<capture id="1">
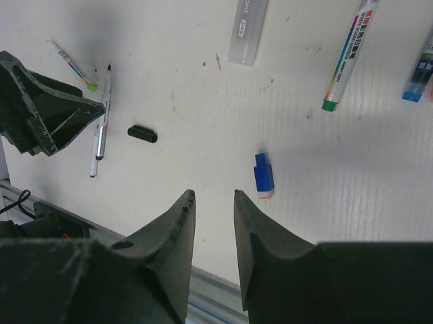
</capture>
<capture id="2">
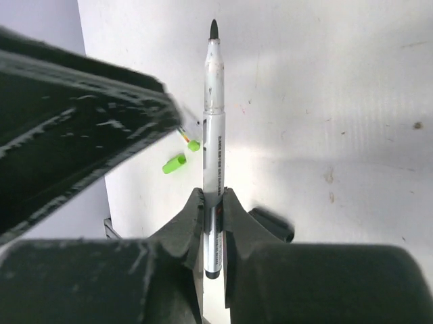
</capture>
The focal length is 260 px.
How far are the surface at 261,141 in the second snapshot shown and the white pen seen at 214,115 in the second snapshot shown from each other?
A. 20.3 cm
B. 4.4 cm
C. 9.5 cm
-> C
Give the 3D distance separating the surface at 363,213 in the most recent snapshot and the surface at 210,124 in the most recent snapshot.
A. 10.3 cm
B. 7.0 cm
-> A
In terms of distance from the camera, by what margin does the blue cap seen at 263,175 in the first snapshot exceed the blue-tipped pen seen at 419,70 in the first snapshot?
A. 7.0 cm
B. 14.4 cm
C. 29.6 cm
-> A
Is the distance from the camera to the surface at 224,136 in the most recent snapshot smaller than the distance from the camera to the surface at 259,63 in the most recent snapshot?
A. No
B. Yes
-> B
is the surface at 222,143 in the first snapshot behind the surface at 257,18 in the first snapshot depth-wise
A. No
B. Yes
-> B
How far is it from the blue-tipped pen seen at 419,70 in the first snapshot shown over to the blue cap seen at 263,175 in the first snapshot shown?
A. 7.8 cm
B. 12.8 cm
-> B
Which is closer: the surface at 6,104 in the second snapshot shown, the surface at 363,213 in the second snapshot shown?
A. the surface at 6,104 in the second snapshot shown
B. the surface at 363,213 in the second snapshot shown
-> A
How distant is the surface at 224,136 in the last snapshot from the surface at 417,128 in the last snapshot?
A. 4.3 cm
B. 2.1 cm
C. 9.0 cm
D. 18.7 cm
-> C
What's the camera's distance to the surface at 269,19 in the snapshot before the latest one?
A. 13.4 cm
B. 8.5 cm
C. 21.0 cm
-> C
